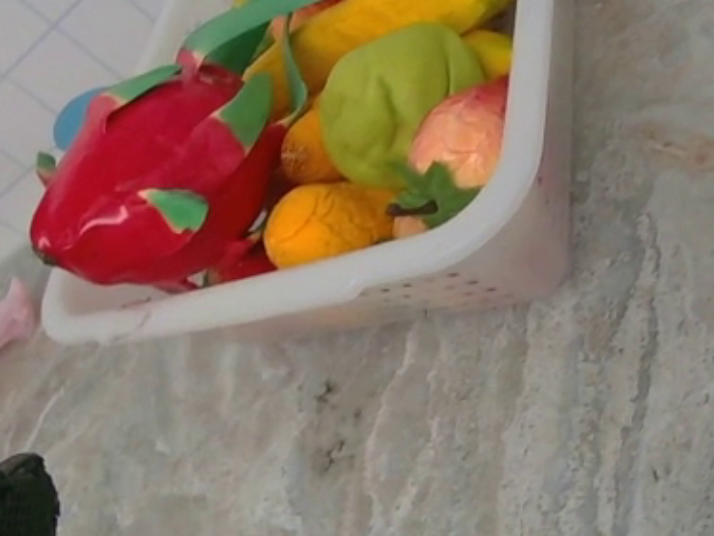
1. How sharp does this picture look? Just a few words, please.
Slightly soft and blurry
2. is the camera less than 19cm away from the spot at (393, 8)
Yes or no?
No.
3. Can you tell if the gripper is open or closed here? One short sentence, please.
No, too little of the gripper is in view to tell whether it is open or closed.
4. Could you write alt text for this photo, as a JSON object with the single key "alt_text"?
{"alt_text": "A white plastic basket of colourful fruit, including a red dragon fruit with green tips, on a mottled grey-beige surface."}
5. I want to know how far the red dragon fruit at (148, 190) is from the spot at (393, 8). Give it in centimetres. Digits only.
14.1
